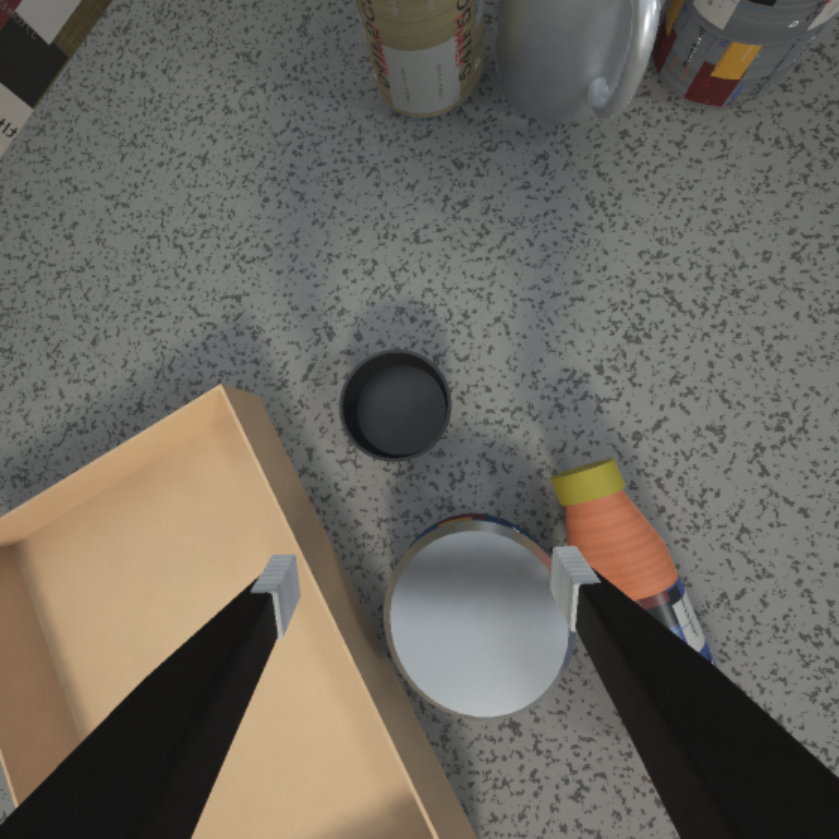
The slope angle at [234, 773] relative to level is 0°.
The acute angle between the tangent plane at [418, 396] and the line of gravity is 90°.
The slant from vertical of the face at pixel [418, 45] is 0°.
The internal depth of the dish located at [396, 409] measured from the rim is 1.8 cm.
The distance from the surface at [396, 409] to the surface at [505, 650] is 12.5 cm.
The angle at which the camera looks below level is 80°.
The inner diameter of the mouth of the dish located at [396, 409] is 5.4 cm.
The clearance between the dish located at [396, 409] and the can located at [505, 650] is 3.4 cm.
